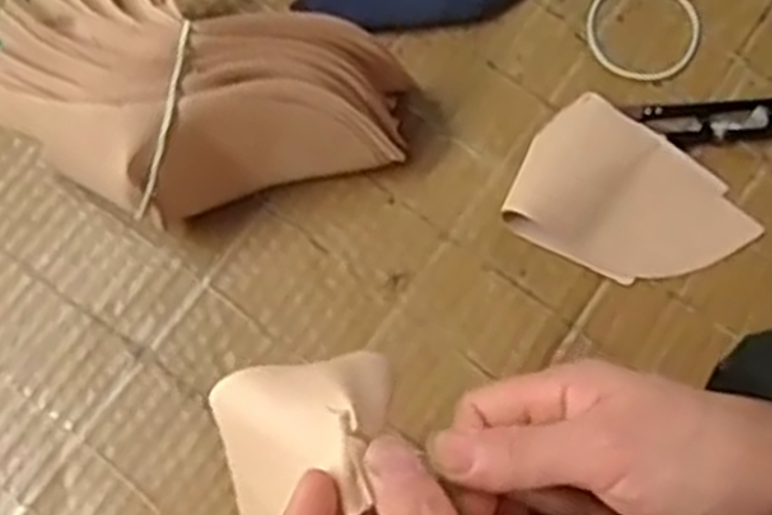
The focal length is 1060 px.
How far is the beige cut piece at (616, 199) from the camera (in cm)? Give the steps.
Opposite edges: (540, 129), (734, 255)
Real size ≈ 10.5 cm
Size in pixels = √((734 - 540)² + (255 - 129)²) = 231 px
Depth = focal length · real size / size in pixels = 1060 · 10.5 / 231 = 48.2 cm
